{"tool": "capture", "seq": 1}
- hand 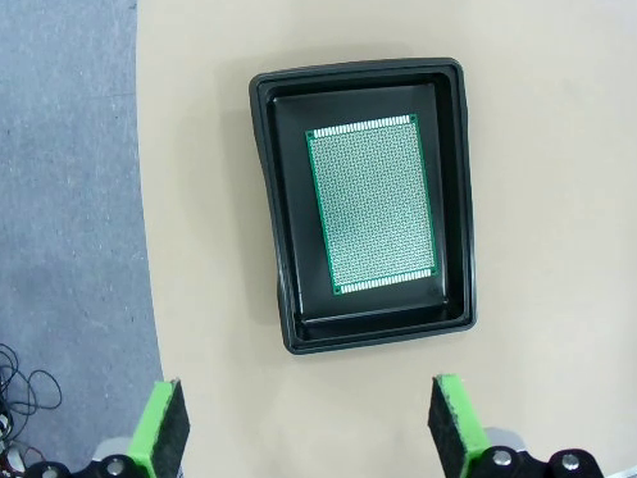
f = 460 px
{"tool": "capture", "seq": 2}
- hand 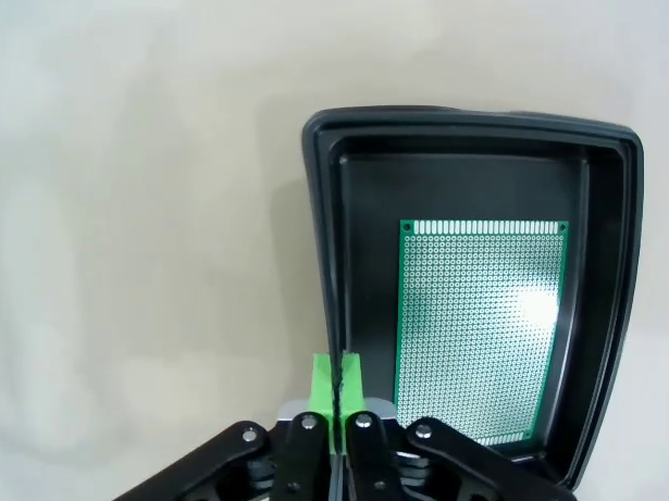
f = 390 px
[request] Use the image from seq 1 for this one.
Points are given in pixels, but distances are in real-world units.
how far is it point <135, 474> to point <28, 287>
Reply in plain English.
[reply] Approximately 1387 millimetres.
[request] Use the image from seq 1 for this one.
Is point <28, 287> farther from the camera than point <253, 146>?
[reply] Yes
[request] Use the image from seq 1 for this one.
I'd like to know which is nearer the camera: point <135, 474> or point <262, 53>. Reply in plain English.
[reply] Point <135, 474> is closer.
